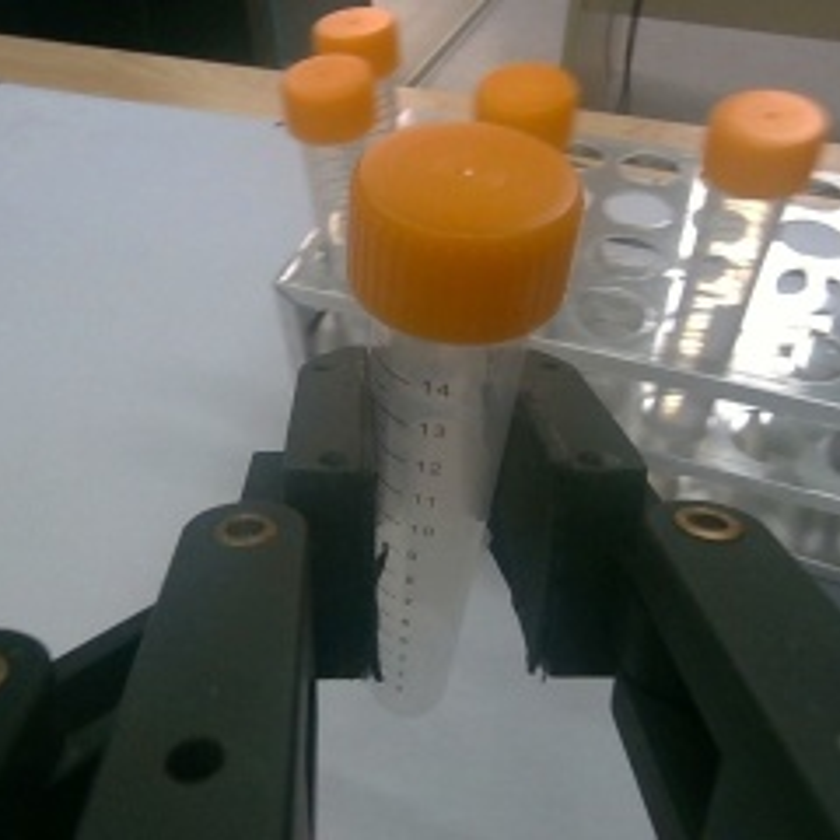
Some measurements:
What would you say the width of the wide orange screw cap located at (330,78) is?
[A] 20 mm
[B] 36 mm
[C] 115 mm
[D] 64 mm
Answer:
[A]
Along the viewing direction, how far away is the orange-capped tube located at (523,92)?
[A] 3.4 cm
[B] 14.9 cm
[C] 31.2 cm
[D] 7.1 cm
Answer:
[B]
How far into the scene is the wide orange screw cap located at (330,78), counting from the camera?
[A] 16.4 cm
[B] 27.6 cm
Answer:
[A]
